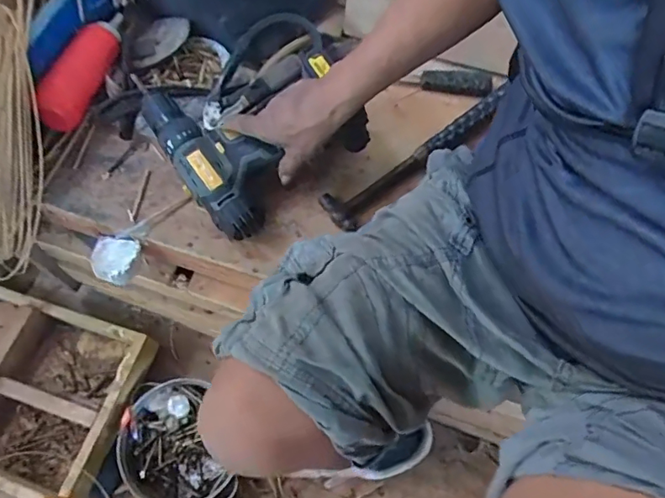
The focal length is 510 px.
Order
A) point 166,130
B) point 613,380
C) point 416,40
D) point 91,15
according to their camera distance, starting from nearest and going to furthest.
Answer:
point 613,380 → point 416,40 → point 166,130 → point 91,15

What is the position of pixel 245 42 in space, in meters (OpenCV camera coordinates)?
(-0.110, -0.260, 0.651)

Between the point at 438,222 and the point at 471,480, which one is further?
the point at 471,480

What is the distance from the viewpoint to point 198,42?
2.151 ft

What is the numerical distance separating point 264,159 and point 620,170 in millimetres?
377

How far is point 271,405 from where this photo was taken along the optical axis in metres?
0.36

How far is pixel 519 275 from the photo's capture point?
33.7 cm

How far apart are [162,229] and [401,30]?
32.7 cm

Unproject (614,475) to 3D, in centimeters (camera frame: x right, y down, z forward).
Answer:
(15.8, 12.7, 28.6)

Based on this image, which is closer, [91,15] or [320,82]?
[320,82]

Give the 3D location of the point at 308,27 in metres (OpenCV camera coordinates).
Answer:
(-0.031, -0.293, 0.684)

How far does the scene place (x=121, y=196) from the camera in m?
0.59

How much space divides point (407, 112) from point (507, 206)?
0.35 m

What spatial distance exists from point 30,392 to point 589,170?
769 mm

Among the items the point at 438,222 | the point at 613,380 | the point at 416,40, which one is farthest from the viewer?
the point at 416,40

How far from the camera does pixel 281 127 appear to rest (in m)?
0.52

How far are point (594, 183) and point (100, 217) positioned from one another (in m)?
0.51

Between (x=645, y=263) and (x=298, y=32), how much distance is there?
1.759 ft

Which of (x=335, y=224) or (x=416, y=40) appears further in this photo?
(x=335, y=224)

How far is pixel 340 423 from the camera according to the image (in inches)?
13.89

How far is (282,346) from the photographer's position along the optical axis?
0.36m

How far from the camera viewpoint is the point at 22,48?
1.981ft

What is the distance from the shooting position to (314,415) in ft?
1.14
